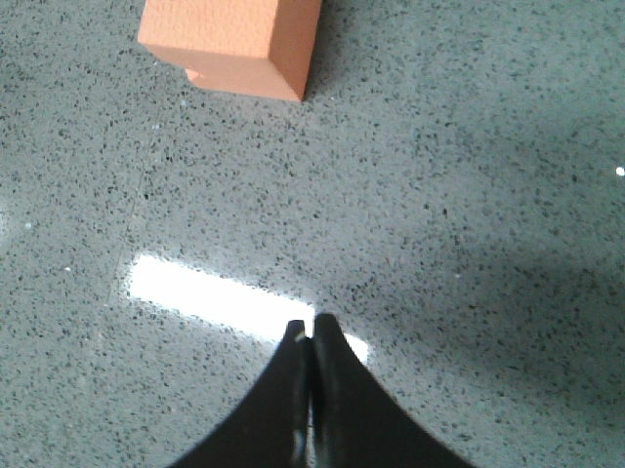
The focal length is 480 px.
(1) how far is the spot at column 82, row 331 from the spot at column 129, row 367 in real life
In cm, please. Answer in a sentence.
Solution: The estimated distance from the spot at column 82, row 331 to the spot at column 129, row 367 is 3 centimetres.
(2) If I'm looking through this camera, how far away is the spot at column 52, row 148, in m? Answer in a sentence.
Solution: The camera is separated from the spot at column 52, row 148 by 0.28 metres.
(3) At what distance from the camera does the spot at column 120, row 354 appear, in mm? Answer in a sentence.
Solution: The camera sees the spot at column 120, row 354 at a depth of 267 millimetres.
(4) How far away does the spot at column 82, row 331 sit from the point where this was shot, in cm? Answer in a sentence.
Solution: The camera is separated from the spot at column 82, row 331 by 27 centimetres.
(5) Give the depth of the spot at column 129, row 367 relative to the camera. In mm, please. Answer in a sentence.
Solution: The estimated depth of the spot at column 129, row 367 from the camera is 266 millimetres.
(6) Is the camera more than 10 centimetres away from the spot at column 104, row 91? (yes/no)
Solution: yes
